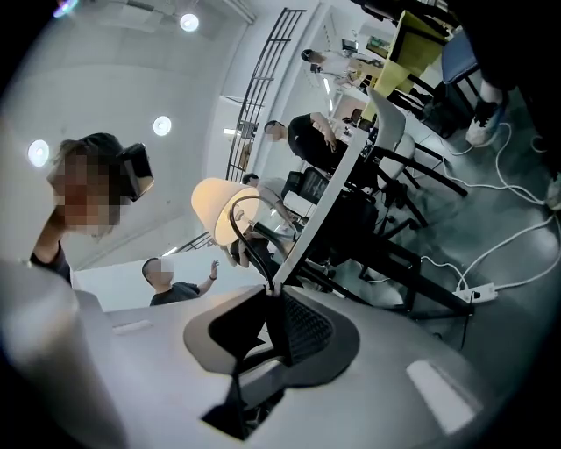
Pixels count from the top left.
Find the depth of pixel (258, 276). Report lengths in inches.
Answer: It's 94.2 inches away.
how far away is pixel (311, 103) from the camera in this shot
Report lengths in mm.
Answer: The camera is 3333 millimetres from pixel (311, 103).
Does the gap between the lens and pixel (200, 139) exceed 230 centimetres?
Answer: Yep.
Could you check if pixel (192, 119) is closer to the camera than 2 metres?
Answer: Nope.
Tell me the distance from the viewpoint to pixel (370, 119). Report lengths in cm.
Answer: Somewhere near 115.7 centimetres.
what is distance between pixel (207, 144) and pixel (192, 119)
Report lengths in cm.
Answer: That's roughly 99.4 centimetres.
